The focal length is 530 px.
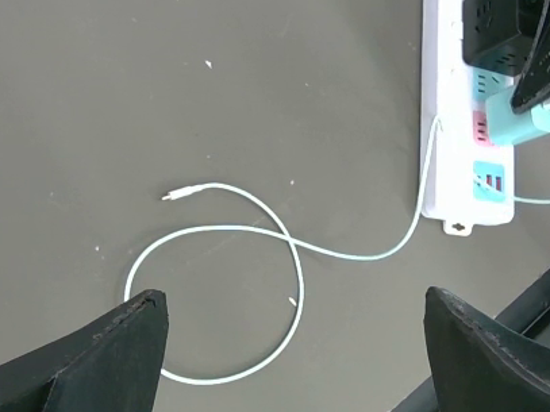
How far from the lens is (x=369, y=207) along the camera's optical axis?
423 mm

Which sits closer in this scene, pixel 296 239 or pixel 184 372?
pixel 184 372

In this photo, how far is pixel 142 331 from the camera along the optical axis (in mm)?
126

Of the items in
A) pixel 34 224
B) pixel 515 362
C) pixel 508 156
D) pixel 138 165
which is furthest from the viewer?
pixel 508 156

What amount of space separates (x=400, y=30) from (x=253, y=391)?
321 millimetres

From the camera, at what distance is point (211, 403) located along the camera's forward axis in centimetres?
35.9

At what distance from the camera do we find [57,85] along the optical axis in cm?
35.8

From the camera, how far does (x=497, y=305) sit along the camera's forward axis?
0.453 meters

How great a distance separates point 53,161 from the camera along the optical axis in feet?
1.147

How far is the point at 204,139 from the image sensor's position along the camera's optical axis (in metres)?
0.386

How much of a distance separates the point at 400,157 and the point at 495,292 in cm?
14.7

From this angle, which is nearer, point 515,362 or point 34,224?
point 515,362

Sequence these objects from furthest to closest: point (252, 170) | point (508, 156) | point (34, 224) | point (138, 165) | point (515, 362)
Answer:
point (508, 156)
point (252, 170)
point (138, 165)
point (34, 224)
point (515, 362)

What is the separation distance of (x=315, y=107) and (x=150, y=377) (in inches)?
12.55

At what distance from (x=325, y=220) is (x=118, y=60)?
0.189 m

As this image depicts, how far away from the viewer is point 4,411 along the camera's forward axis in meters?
0.068

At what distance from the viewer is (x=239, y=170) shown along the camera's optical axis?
0.392 metres

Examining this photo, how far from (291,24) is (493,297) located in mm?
287

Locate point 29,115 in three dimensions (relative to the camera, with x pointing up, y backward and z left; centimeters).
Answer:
(5.8, -34.9, 15.9)

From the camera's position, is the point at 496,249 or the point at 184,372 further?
the point at 496,249

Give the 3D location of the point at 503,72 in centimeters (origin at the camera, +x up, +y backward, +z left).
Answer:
(11.3, -44.3, -19.2)

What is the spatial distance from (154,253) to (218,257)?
0.044 m

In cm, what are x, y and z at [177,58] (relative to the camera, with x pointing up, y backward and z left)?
(10.6, -38.9, 7.0)
